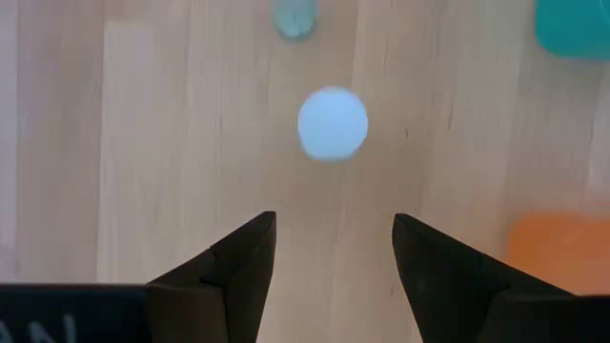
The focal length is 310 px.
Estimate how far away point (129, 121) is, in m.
0.178
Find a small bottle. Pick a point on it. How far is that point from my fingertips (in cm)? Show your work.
Where the fingertips would meet: pixel (336, 228), depth ≈ 11.0 cm
Small bottle: pixel (293, 14), depth ≈ 17.0 cm
Forward = object depth − fingertip depth = 17.0 − 11.0 = 6.0 cm
Right of the fingertips ≈ -1.8 cm
Down from the fingertips ≈ -10.8 cm
Total distance = √(forward² + right² + down²) = √(6.0² + (-1.8)² + (-10.8)²) = 12.5 cm
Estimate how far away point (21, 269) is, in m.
0.183
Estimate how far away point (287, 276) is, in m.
0.185
